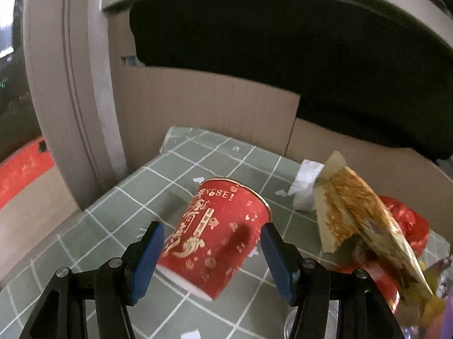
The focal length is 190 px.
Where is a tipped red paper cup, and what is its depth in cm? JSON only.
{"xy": [215, 238], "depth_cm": 12.0}
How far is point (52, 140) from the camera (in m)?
0.397
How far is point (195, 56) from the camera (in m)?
0.289
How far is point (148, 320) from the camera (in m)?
0.110
